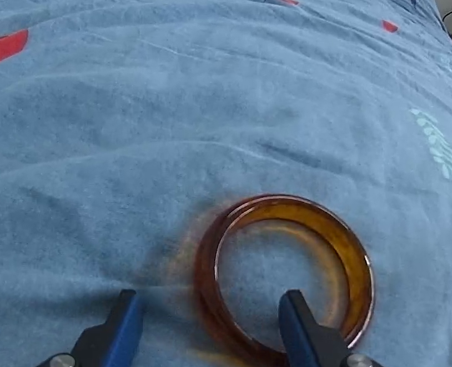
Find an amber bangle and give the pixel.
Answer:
(285,279)

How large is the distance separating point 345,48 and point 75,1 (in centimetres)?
25.9

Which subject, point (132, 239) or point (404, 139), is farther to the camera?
point (404, 139)

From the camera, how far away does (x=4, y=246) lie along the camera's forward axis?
0.102 metres

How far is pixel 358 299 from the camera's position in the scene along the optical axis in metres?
0.128

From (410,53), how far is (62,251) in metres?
0.503

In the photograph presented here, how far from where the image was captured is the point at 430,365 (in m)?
0.119

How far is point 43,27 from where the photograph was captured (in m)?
0.190

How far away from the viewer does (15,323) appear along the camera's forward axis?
0.287 feet

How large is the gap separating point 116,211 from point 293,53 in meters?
0.207

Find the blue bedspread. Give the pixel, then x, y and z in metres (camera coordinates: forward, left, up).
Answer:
[49, 167], at (0.124, 0.070, 0.007)

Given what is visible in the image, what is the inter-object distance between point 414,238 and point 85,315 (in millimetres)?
166

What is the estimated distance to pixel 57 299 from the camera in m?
0.097

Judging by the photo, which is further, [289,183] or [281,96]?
[281,96]

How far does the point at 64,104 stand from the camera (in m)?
0.148

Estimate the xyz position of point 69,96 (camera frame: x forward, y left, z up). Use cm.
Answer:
(15.2, 7.6, 4.4)

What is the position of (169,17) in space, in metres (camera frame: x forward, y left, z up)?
(0.241, 0.042, 0.130)

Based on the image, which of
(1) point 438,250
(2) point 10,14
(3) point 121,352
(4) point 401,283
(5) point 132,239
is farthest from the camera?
(2) point 10,14

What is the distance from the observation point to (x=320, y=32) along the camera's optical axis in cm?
32.6
